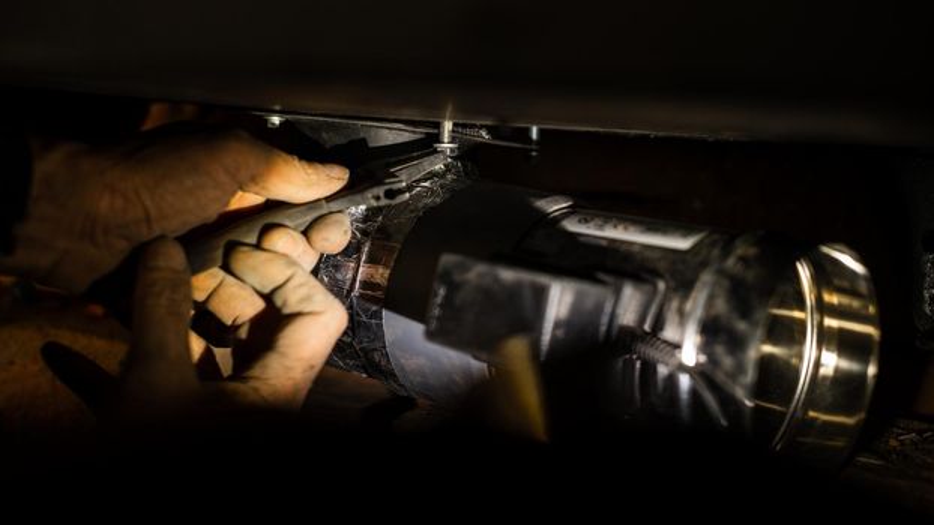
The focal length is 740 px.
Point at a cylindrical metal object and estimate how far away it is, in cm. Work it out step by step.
Position in the image: (614, 311)
Endpoints: (326, 261), (876, 360)
Size in the image = sqrt((876 - 326)^2 + (360 - 261)^2) = 559 px
Physical size: about 25.0 cm
Distance from the camera = focal length * physical size / size in the image = 740 * 25.0 / 559 = 33.1 cm
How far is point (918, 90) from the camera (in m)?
0.234
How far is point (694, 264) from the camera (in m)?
0.315
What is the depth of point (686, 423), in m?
0.324
